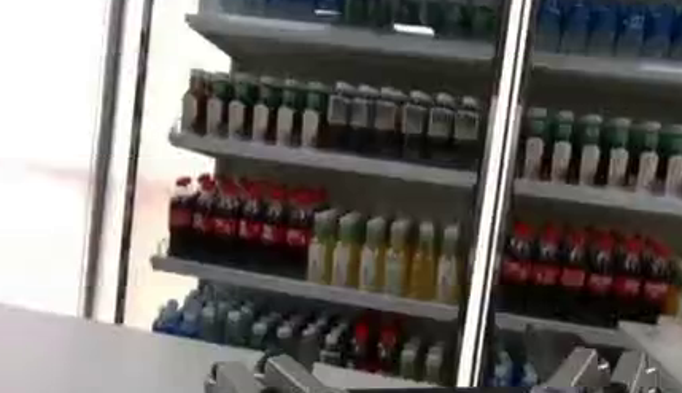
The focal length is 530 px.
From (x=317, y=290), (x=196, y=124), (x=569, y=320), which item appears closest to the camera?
(x=569, y=320)

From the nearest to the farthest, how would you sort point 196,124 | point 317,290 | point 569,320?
point 569,320
point 317,290
point 196,124

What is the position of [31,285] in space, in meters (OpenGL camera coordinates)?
(-1.338, -0.394, -2.465)

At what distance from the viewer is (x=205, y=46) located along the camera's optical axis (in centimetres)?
217.1

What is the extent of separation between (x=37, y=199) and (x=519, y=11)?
215.8 cm

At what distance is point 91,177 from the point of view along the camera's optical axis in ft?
7.658

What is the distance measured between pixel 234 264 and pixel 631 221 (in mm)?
1183

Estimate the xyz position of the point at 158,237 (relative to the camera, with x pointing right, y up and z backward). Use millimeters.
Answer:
(-729, -172, -2244)

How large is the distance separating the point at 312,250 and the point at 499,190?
0.542 metres

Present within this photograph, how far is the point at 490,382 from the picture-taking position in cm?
126.3

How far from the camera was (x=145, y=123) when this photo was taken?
88.80 inches

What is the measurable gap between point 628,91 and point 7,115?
8.138 feet

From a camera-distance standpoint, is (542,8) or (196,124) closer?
(542,8)

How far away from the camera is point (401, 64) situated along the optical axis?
5.147 feet

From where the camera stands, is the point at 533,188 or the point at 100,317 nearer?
the point at 533,188

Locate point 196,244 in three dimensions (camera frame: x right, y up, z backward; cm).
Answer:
(-41.4, -14.2, -159.9)

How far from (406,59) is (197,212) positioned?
2.399ft

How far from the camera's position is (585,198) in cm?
128.5

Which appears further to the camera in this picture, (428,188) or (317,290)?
(428,188)

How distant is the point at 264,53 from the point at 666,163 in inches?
47.96

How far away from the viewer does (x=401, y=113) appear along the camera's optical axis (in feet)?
4.738

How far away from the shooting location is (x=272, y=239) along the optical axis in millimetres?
1487

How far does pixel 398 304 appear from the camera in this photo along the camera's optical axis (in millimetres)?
1358
